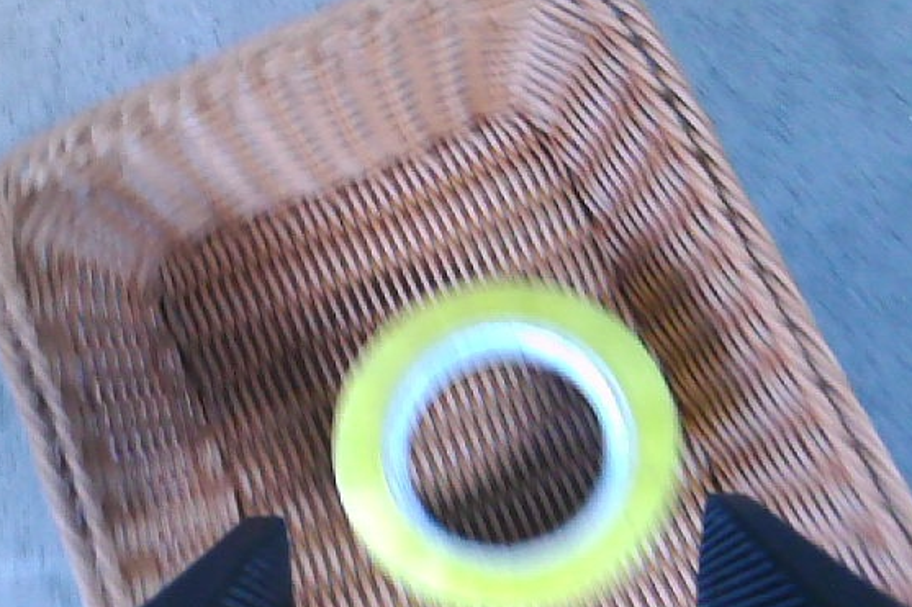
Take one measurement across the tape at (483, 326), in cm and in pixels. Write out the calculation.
True size: about 11.6 cm
Edge pixels: (333, 450), (678, 450)
Size in the image = 678 - 333 = 345 px
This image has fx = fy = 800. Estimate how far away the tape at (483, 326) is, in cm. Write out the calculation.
Depth = focal length * true size / size in the image = 800 * 11.6 / 345 = 26.9 cm
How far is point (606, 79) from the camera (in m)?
0.295
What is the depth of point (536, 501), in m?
0.315
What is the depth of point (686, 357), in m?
0.302
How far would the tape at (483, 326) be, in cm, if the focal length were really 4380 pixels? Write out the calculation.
Depth = focal length * true size / size in the image = 4380 * 11.6 / 345 = 147.3 cm
